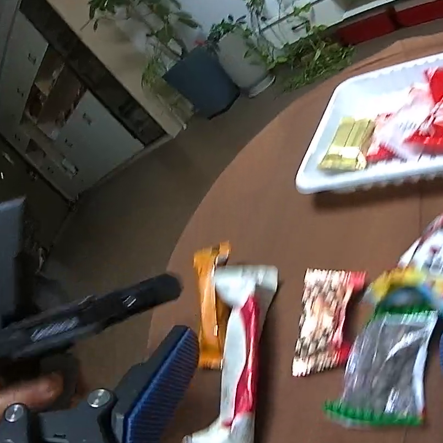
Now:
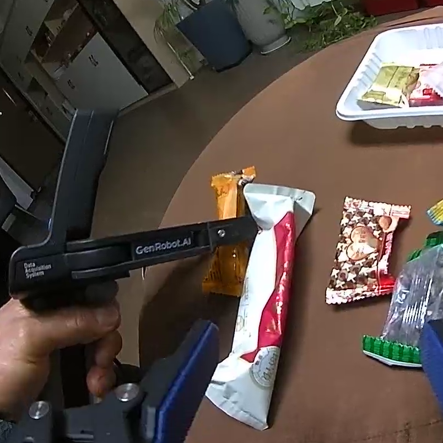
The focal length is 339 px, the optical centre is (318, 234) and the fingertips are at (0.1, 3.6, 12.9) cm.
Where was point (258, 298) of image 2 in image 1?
[233, 371]
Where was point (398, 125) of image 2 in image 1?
[355, 188]
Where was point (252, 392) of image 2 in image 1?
out of view
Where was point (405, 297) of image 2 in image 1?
[355, 367]
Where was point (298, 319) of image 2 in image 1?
[271, 388]
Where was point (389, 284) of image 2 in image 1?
[345, 353]
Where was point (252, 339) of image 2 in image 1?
[231, 408]
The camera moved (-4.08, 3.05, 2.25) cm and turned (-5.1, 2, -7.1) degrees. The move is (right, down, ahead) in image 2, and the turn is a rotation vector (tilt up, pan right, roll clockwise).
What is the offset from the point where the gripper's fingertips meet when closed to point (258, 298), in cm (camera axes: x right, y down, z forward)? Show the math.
Match in image 1: (233, 371)
Lens distortion: too large to triangulate
Estimated depth ≈ 21.9 cm
Right of the camera = (x − centre x) × depth / focal length = (258 − 318) × 21.9 / 339 = -3.9 cm
Down from the camera = (y − centre y) × depth / focal length = (298 − 234) × 21.9 / 339 = 4.1 cm
Offset = (right, down, depth) − fingertips = (-3.9, 4.1, 21.9) − (0.1, 3.6, 12.9) = (-4.0, 0.5, 9.0) cm
Between the fingers? no
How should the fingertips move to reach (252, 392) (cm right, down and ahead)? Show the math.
Match in image 1: out of view, so can't triangulate
Estimated depth ≈ 17.6 cm
Right of the camera ≈ -3.8 cm
Down from the camera ≈ 9.0 cm
Offset = (right, down, depth) − fingertips = (-3.8, 9.0, 17.6) − (0.1, 3.6, 12.9) = (-3.9, 5.4, 4.7) cm
Between the fingers? no
